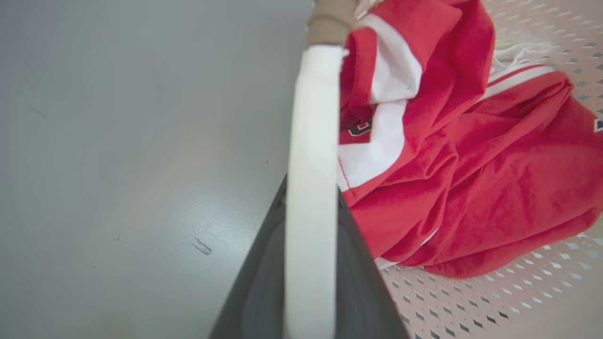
Is the point at column 529, row 239 nearer the camera than the point at column 377, row 36, or is it the reverse? Answer: the point at column 377, row 36
Distance, the point at column 411, row 64 to the point at column 472, row 34, in inches? Answer: 1.7 inches
the point at column 517, row 207 further from lens than the point at column 411, row 64
True or false? Answer: true
